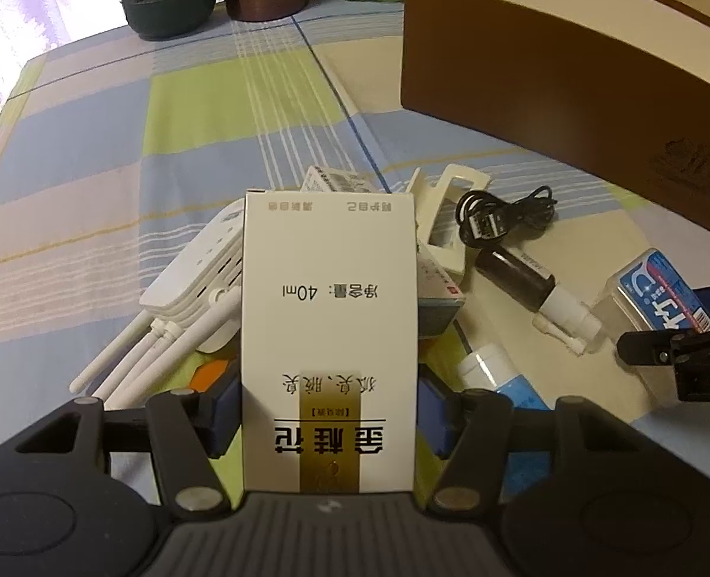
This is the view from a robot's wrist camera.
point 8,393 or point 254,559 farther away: point 8,393
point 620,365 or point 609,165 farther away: point 609,165
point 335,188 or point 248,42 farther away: point 248,42
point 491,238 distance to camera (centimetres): 23
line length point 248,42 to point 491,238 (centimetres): 37
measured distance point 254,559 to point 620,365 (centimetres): 25
